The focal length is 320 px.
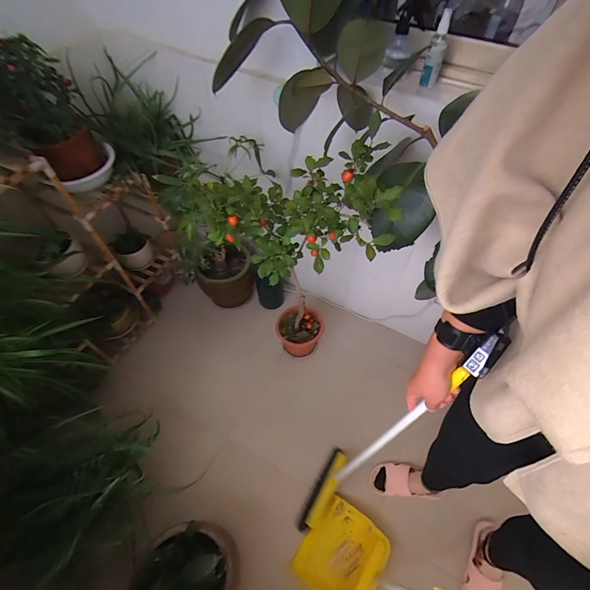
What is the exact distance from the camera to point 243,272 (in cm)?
143.3

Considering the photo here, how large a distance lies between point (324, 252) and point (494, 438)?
0.511m

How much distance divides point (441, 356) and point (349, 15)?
2.768 ft

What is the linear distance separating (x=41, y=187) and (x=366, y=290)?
1.202m

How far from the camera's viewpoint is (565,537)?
1.165 feet

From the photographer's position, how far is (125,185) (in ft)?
3.645

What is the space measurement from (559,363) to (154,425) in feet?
3.860

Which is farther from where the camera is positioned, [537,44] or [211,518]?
[211,518]

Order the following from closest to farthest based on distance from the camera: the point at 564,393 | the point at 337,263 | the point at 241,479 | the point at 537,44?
1. the point at 564,393
2. the point at 537,44
3. the point at 241,479
4. the point at 337,263

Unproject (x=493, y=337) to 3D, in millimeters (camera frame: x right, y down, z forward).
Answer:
(280, 60, 431)

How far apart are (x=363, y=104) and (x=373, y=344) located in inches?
44.13

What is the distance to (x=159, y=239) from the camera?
1.480m

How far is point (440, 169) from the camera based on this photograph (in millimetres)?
363

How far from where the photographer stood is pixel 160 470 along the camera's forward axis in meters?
1.043

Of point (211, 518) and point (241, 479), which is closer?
point (211, 518)

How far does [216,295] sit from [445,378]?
1.136 metres

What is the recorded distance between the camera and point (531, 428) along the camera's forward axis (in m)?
0.373

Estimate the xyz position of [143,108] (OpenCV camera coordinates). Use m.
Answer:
(-0.523, -0.642, 1.175)

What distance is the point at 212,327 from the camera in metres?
1.551

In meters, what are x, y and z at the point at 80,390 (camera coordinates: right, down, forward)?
(-0.603, 0.273, 0.916)

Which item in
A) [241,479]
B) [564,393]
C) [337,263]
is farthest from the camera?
[337,263]

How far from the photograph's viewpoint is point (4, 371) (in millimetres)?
813

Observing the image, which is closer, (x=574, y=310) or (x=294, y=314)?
(x=574, y=310)
